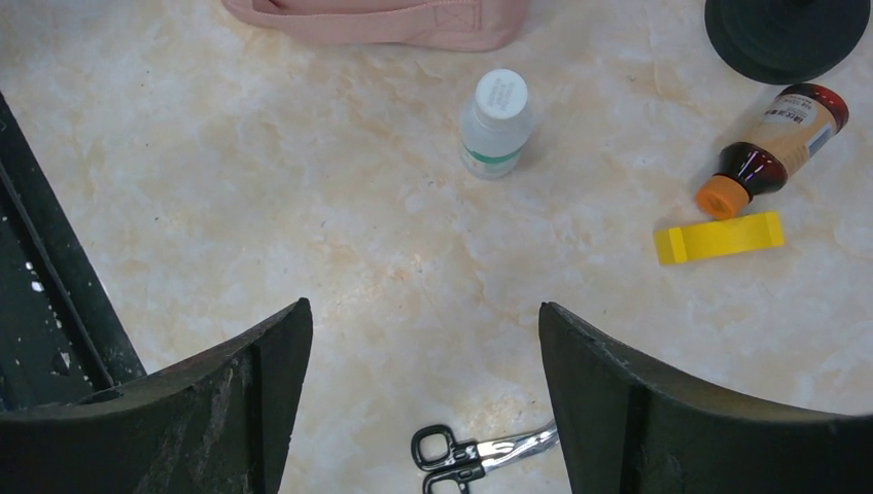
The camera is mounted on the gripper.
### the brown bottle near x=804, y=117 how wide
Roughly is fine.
Just about 4 cm.

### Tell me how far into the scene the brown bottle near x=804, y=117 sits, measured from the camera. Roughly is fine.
It's 29 cm away.

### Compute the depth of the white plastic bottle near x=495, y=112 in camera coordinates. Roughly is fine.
The depth is 24 cm.

